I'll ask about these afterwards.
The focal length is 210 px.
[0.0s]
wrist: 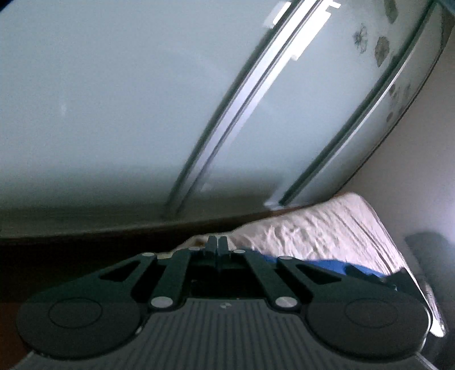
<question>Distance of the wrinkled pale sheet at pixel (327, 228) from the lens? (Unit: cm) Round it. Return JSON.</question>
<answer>{"value_cm": 39}</answer>
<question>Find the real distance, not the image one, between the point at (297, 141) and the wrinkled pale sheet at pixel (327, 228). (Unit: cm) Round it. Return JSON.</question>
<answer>{"value_cm": 48}</answer>
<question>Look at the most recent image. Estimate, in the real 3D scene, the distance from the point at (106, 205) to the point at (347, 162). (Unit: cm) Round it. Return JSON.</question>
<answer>{"value_cm": 141}</answer>
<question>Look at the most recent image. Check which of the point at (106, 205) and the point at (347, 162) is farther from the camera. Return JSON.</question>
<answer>{"value": "point at (347, 162)"}</answer>
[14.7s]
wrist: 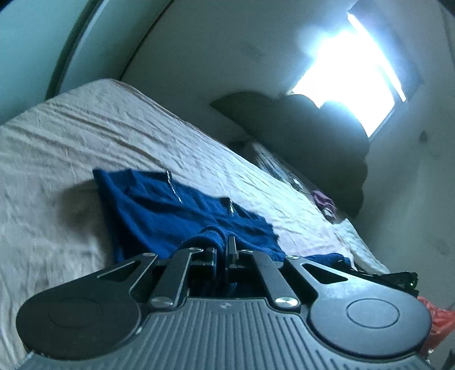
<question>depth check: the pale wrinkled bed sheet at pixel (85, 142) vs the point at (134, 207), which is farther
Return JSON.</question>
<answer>{"value": "pale wrinkled bed sheet at pixel (85, 142)"}</answer>
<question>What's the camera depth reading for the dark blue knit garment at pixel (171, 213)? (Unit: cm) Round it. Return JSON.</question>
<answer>{"value_cm": 36}</answer>
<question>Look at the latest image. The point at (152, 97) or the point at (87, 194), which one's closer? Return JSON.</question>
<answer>{"value": "point at (87, 194)"}</answer>
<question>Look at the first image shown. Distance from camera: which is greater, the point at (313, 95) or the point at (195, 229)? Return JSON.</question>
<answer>{"value": "point at (195, 229)"}</answer>
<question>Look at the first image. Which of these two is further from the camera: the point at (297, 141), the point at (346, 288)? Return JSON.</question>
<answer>{"value": "point at (297, 141)"}</answer>
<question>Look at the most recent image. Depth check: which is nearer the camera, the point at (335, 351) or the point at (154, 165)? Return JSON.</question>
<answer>{"value": "point at (335, 351)"}</answer>
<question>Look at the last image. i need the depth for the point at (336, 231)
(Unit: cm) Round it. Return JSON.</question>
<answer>{"value_cm": 111}</answer>
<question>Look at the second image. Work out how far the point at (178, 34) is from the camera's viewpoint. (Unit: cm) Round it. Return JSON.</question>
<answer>{"value_cm": 121}</answer>
